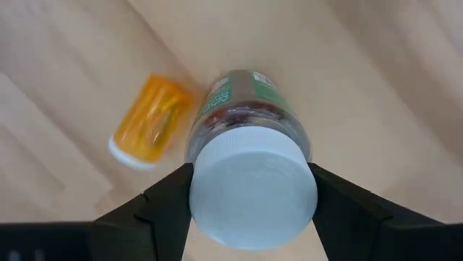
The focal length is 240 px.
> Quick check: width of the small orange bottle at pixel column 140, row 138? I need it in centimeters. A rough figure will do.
4
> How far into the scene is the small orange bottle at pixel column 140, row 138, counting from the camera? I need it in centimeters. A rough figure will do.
18
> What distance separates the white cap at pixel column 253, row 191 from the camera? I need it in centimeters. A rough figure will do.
8
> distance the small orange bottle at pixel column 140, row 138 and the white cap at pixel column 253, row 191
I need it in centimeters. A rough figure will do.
12
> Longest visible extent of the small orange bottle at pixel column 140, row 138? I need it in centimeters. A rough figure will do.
7
